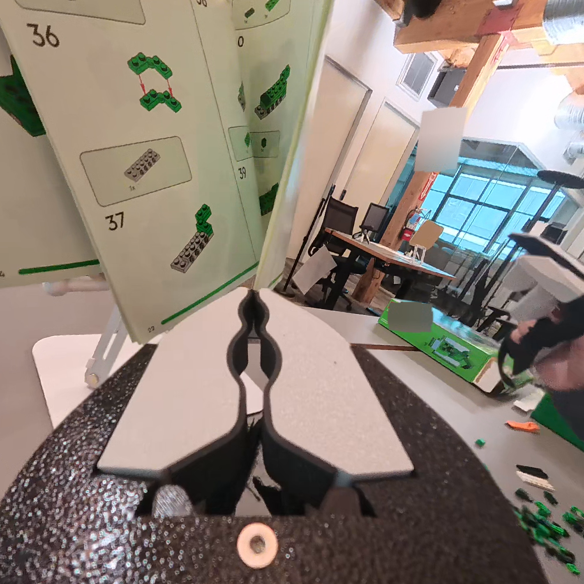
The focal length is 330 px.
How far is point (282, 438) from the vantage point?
0.068 metres

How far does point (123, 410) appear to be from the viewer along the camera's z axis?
69mm

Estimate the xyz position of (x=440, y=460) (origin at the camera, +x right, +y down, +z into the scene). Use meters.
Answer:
(0.029, 0.034, 0.067)

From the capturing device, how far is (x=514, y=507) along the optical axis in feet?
1.350

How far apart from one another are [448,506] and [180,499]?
0.047 meters

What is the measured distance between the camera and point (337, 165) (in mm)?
4935

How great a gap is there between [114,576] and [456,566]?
4.9 cm

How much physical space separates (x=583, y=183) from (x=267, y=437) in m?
4.254

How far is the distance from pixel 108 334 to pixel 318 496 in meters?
0.252

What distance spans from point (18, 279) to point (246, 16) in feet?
0.634

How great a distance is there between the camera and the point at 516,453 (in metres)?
0.555

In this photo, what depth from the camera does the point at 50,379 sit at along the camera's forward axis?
0.905ft

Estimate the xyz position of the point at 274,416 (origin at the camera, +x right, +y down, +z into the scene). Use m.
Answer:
(-0.004, 0.028, 0.073)

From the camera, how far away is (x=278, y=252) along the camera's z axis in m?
0.154

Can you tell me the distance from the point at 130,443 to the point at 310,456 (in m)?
0.037

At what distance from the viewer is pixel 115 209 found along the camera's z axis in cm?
13.8

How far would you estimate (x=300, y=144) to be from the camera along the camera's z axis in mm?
143

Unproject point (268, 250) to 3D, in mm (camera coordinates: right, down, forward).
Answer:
(-11, -17, 144)
